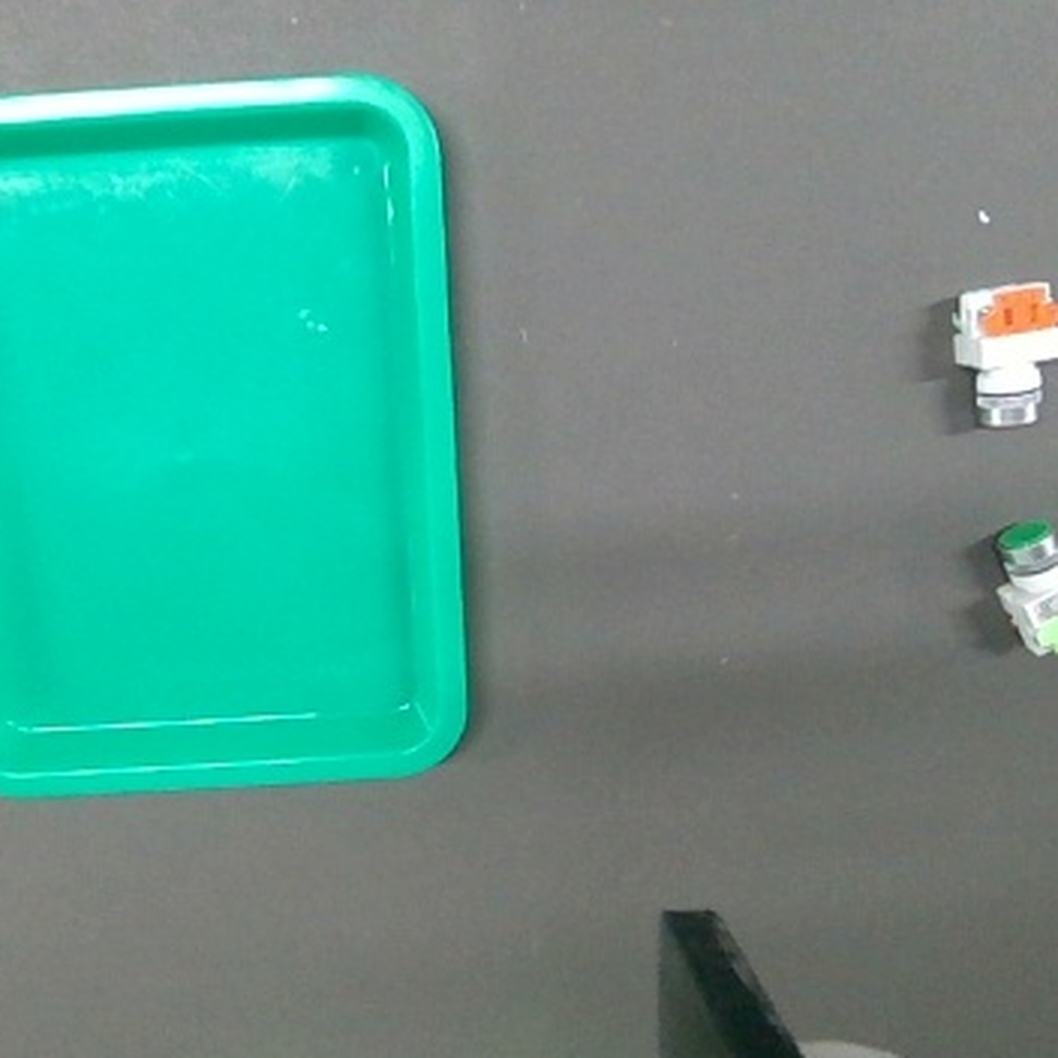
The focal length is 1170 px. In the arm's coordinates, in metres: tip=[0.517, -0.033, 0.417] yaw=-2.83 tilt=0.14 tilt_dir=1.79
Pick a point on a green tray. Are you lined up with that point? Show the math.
Green tray: pixel (157, 305)
Where the gripper would land: (386, 486)
Error right in the picture ≈ -0.107 m
Error up in the picture ≈ 0.090 m
Picture right, in the arm's axes = (cos(yaw), sin(yaw)) = (cos(-2.83), sin(-2.83)) = (-0.952, -0.307)
Picture up, in the arm's axes = (-sin(yaw), cos(yaw)) = (0.307, -0.952)
Move = error right × picture right + error up × picture up = -0.107 × (-0.952, -0.307) + 0.090 × (0.307, -0.952) = (0.129, -0.053) m
Target = tip + move = (0.517, -0.033) + (0.129, -0.053) = (0.646, -0.086) m
Length of the move = √(0.129² + (-0.053)²) = 0.139 m
Lined up (within 0.02 m)? 0.139 ≥ 0.02, so no
